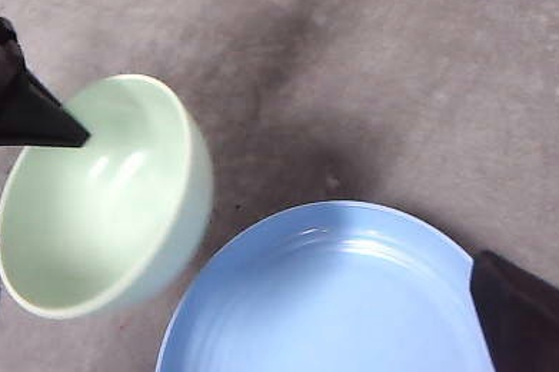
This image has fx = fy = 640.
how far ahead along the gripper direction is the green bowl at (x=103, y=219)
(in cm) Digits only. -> 24
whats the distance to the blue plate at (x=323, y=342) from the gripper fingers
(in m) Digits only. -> 0.26
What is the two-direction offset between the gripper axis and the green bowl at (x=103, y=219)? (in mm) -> left: 80, down: 127
